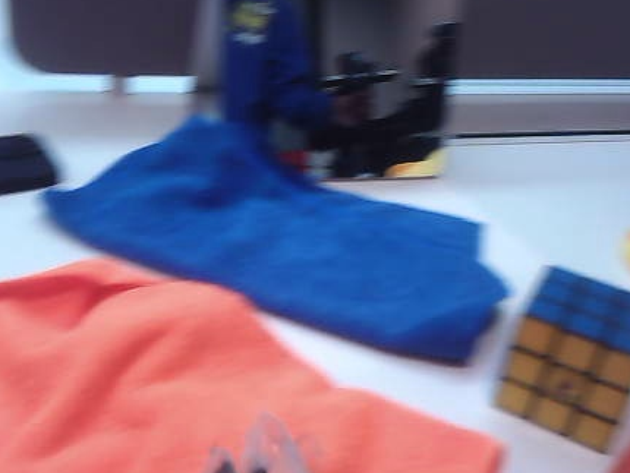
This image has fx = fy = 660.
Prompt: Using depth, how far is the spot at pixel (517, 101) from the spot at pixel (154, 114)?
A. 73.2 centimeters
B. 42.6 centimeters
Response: B. 42.6 centimeters

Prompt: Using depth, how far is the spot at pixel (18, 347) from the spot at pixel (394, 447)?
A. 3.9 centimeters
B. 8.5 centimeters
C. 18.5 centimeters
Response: C. 18.5 centimeters

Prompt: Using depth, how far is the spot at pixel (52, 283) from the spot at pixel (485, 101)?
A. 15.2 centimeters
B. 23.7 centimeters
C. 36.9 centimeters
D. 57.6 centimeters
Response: D. 57.6 centimeters

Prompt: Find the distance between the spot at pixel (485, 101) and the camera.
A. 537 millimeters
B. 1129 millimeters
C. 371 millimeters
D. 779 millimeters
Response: D. 779 millimeters

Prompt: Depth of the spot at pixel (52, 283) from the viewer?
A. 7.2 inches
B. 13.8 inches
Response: B. 13.8 inches

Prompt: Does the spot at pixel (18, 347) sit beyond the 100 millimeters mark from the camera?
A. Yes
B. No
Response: A. Yes

